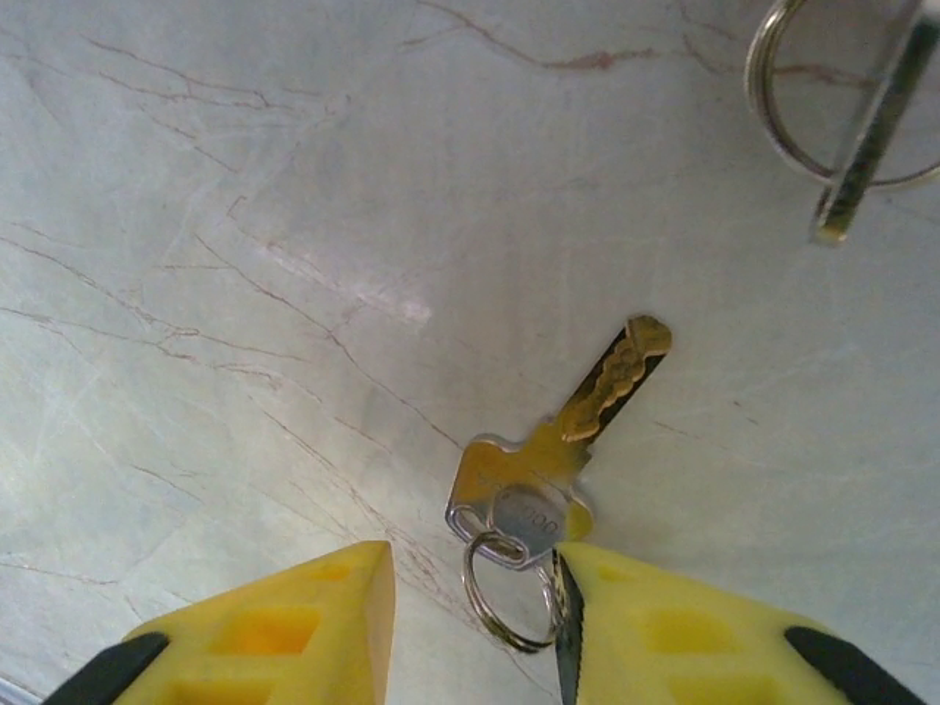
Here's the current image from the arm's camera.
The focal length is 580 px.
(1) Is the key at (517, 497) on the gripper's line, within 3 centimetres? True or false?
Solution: true
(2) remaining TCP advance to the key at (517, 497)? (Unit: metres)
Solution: 0.009 metres
